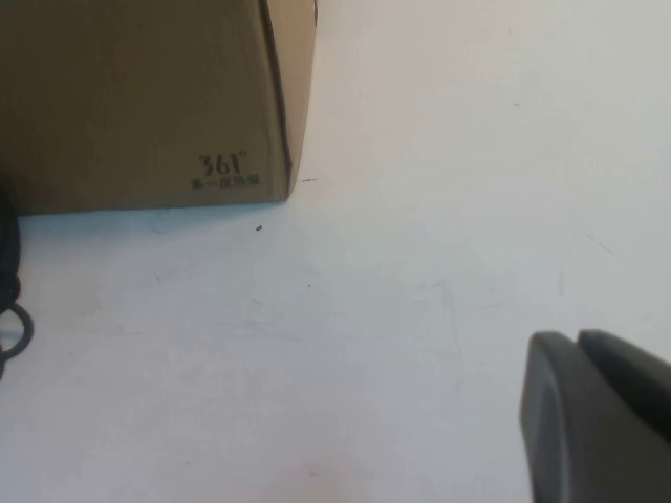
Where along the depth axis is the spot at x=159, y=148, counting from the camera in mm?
Around 317 millimetres
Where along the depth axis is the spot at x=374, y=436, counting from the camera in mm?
Around 243 millimetres
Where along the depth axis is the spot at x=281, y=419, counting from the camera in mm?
Around 252 millimetres
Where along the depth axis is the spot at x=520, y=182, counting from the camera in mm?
Around 349 millimetres
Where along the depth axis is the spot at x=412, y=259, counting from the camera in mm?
Around 312 millimetres
